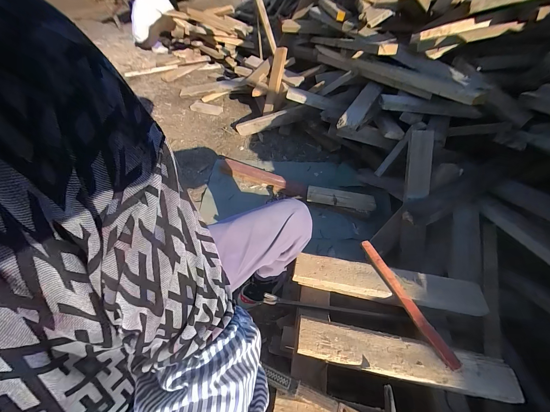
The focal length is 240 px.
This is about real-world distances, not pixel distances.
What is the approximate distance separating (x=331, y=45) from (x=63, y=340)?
1.50 meters

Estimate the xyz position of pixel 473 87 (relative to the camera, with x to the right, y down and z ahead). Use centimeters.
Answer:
(72.6, -43.8, 88.4)

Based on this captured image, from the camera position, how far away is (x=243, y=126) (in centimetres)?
156.5

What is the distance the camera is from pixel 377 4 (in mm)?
969

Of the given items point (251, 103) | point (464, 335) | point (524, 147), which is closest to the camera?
point (464, 335)

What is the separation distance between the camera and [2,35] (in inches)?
3.79

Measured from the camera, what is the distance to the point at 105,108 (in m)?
0.13

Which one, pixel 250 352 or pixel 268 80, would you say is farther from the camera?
pixel 268 80

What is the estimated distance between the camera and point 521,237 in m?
0.75

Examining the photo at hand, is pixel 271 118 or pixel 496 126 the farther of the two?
pixel 271 118

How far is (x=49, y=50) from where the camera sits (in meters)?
0.11

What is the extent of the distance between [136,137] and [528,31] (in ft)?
4.50

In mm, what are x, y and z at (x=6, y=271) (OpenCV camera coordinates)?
(-126, 31, 113)

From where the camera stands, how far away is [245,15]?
1979 mm

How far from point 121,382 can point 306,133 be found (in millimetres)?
1491

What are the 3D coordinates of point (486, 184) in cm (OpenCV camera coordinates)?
(78.7, -8.2, 89.7)

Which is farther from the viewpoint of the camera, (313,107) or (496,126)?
(313,107)

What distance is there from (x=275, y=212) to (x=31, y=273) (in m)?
0.49

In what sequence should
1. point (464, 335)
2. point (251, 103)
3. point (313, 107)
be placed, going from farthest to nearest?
point (251, 103), point (313, 107), point (464, 335)

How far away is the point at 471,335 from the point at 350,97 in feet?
3.73

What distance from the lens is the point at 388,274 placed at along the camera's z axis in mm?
692

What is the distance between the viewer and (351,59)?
1181 mm

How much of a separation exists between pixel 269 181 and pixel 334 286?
2.485 feet
